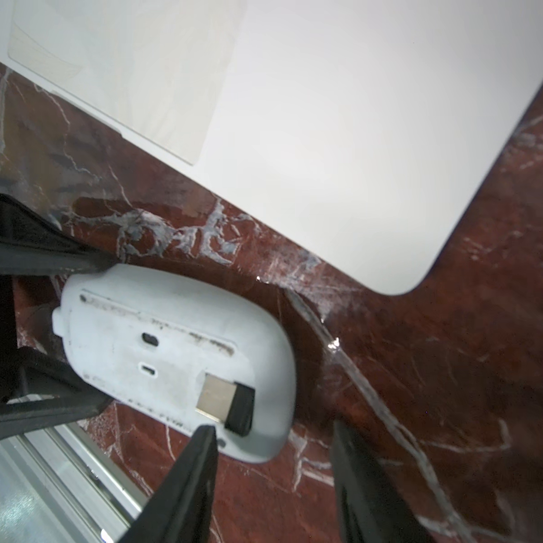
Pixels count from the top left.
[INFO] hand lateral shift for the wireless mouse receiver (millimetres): left 17
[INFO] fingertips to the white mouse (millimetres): 43
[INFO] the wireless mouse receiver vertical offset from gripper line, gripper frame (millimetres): up 7
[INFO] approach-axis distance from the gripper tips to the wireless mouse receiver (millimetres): 9
